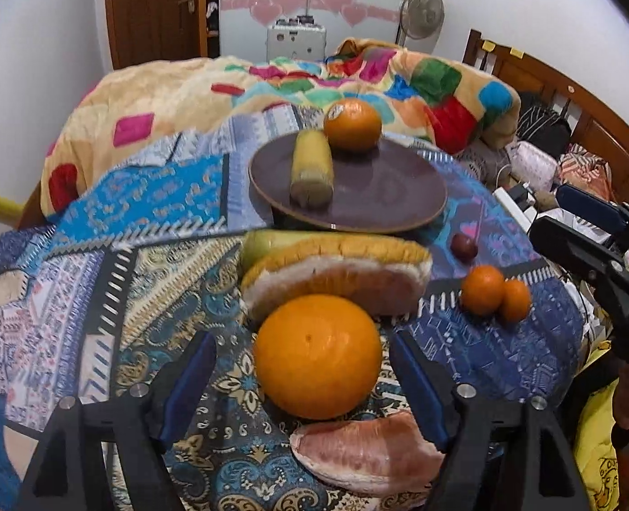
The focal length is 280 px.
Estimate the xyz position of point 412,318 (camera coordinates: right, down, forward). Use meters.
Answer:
(0.066, 0.042, 0.174)

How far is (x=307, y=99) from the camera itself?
53.8 cm

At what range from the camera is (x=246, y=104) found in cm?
43.4

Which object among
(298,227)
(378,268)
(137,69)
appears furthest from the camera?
(137,69)

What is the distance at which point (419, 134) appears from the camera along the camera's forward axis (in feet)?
1.782

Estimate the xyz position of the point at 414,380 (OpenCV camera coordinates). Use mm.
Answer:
(35, 43, 84)

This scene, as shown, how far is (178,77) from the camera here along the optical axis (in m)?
0.594

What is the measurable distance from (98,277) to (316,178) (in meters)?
0.196

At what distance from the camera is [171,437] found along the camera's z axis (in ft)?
0.188

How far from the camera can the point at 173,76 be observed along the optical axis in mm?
587

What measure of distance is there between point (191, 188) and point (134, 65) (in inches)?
102.78

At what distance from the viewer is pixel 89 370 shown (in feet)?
0.409

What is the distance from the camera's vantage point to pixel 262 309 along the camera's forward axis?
0.153 metres

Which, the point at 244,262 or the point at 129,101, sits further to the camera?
the point at 129,101

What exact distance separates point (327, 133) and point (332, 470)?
30.0 cm

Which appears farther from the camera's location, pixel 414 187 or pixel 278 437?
pixel 414 187

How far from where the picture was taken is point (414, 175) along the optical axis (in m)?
0.279

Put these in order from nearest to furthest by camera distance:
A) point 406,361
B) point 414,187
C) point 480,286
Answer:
point 406,361
point 480,286
point 414,187

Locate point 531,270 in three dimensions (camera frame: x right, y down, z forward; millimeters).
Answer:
(219, 14, 214)

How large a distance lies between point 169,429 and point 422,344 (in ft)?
0.494

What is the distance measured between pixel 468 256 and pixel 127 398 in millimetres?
244

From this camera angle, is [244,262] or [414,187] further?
[414,187]

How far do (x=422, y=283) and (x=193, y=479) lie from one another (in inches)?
6.73
